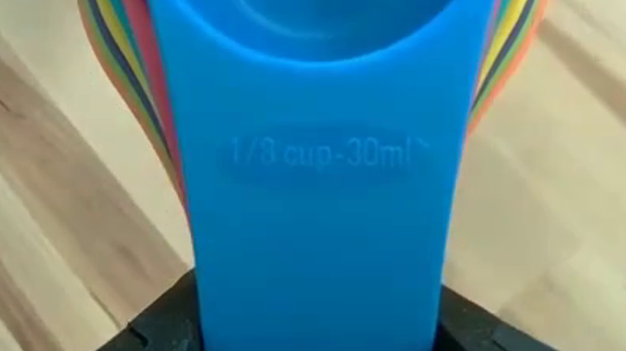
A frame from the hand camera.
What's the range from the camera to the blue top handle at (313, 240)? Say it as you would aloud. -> seventy-two millimetres
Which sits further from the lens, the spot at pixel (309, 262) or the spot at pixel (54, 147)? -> the spot at pixel (54, 147)
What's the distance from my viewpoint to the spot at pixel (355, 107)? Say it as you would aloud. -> sixty-eight millimetres
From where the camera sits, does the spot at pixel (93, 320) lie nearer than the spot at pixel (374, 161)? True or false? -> false
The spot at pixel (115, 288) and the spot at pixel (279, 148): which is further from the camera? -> the spot at pixel (115, 288)
